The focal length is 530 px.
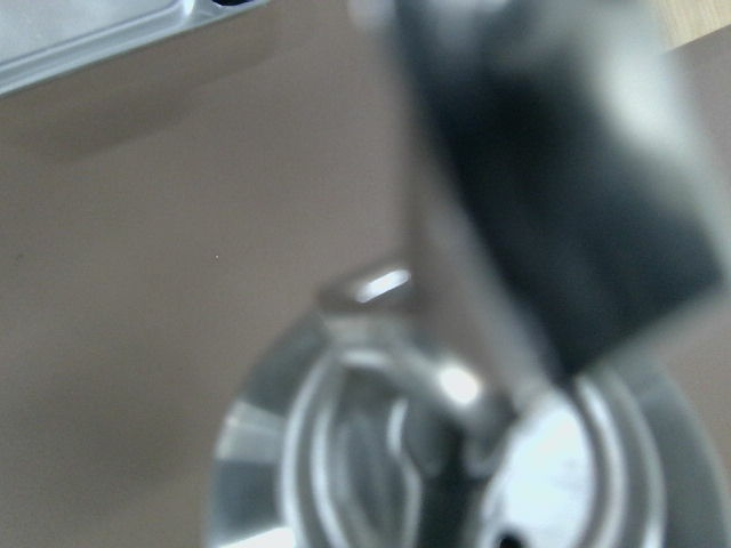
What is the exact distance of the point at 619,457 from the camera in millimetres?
210

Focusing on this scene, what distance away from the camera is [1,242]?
11.82 inches

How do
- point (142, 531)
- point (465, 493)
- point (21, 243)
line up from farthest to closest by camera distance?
point (142, 531), point (21, 243), point (465, 493)

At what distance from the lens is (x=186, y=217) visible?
0.323 meters

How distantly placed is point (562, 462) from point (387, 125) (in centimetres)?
23.2

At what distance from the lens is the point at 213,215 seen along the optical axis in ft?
1.070

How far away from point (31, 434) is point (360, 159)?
259 millimetres

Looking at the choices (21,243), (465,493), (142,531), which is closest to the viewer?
(465,493)

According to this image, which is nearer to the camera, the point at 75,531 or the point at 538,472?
the point at 538,472

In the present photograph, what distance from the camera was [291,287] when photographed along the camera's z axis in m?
0.340

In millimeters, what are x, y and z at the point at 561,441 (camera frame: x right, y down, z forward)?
(75, 65, 204)

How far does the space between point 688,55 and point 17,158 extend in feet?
1.513

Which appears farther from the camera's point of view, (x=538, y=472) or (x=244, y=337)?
(x=244, y=337)

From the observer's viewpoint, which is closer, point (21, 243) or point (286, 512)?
point (286, 512)

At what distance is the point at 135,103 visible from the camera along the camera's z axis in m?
0.312

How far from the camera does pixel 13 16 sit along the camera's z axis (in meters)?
0.263

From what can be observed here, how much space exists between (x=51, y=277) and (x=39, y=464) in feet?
0.364

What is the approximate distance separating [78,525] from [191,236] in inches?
7.39

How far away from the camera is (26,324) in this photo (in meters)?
0.306

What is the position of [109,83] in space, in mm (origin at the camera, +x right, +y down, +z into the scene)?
(-151, -110, 308)

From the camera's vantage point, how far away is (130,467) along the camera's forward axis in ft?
1.060

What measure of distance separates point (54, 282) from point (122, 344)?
0.052m

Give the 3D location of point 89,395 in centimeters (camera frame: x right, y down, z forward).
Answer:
(-16.6, 7.4, 31.6)
